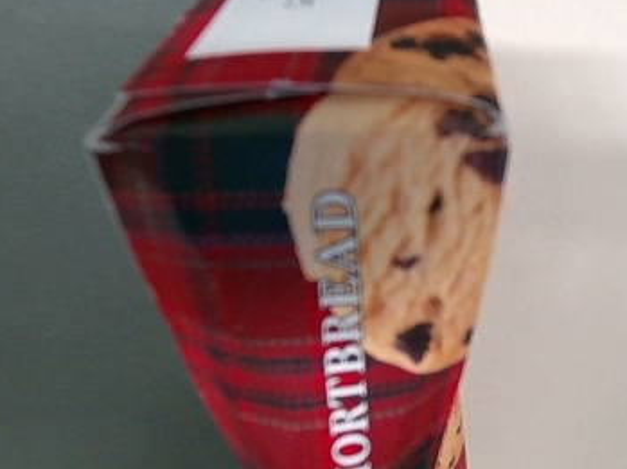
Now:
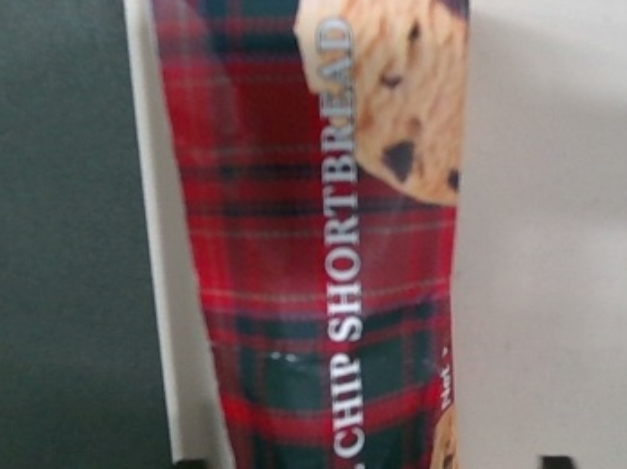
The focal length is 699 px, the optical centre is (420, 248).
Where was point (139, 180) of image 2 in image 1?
hidden
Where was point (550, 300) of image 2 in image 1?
[542, 175]
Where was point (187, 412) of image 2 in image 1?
hidden
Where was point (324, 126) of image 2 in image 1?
moved
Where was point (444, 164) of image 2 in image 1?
moved
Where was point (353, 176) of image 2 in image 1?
moved
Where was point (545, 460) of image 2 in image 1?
on the gripper
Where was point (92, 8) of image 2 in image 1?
out of view
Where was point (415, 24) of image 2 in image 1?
moved
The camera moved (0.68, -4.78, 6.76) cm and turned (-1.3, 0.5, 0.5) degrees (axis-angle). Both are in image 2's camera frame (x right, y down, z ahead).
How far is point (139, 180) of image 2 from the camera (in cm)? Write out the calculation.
Same point in image 1: hidden, so can't triangulate
Estimated depth ≈ 17.7 cm
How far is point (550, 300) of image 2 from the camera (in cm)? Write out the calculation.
Same point in image 1: (542, 175)
Lens distortion: small
Without the rotation = (542, 175) rotated by (1.3, -0.5, -0.5) degrees = (535, 158)
Parallax in y = 158 − 300 = -142 px
Pixels from centre = 158 − 248 = -90 px
Depth = (focal length × move down − pixels from centre × move ahead) ÷ parallax = (699 × (-4.78) − (-90) × 6.76) ÷ (-142) = (-3341.22 − (-608.4)) ÷ (-142) = -2732.82 ÷ (-142) = 19.2 cm
